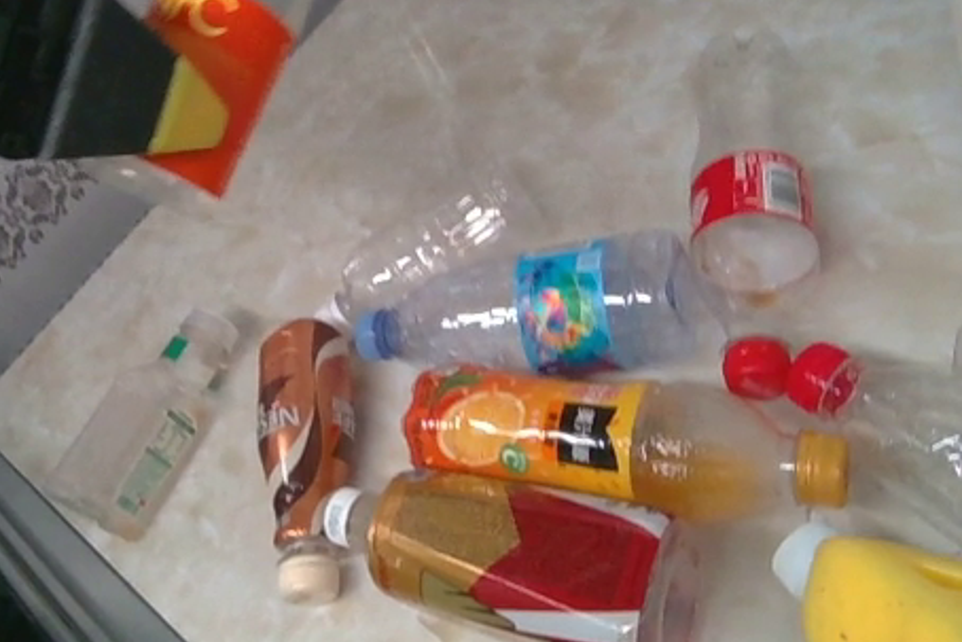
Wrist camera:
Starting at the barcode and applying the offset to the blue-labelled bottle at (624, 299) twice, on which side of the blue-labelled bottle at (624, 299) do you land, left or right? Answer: Left.
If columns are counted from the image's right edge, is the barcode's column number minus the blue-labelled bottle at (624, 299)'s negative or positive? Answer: Negative.
